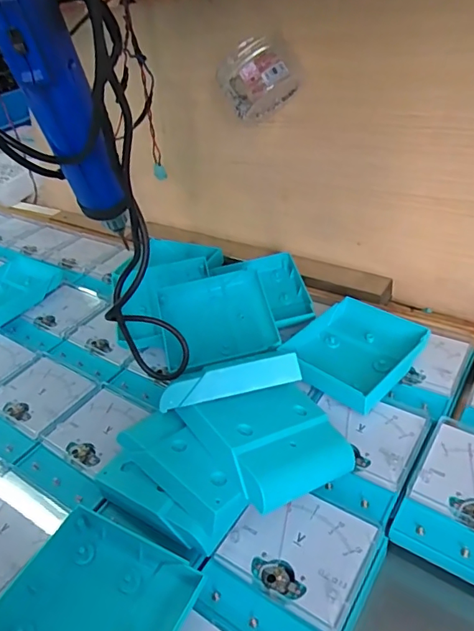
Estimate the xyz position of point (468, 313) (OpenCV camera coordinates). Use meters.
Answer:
(0.254, -0.003, 0.546)

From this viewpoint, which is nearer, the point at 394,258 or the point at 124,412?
the point at 124,412

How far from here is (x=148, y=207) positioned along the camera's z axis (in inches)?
29.87

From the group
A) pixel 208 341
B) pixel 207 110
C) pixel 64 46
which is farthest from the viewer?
pixel 207 110

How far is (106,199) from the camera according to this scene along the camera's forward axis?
37.0 cm

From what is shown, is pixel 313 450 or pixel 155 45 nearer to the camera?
pixel 313 450

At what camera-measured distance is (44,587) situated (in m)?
0.338

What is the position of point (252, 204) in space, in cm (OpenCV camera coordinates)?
(2.1, -15.0, 65.9)

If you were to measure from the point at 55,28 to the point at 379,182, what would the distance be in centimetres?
38.3

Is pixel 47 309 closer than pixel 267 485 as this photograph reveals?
No

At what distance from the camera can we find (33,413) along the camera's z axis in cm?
49.9

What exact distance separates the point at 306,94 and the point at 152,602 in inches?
19.77

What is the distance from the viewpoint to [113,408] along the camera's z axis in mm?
486

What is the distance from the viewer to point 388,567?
372 millimetres

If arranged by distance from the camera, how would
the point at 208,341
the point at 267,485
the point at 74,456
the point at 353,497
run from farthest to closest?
the point at 208,341, the point at 74,456, the point at 353,497, the point at 267,485

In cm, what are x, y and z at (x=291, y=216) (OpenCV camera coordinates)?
(7.0, -12.8, 63.2)

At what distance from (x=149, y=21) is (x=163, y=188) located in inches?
8.69

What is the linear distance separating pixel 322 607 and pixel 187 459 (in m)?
0.131

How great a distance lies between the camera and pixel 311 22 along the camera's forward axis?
0.491 meters

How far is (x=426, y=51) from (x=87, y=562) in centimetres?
52.4

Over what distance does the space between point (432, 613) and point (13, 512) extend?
32.5 cm

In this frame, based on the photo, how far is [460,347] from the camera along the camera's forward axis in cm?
49.7

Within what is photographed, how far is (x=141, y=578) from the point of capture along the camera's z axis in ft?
1.122
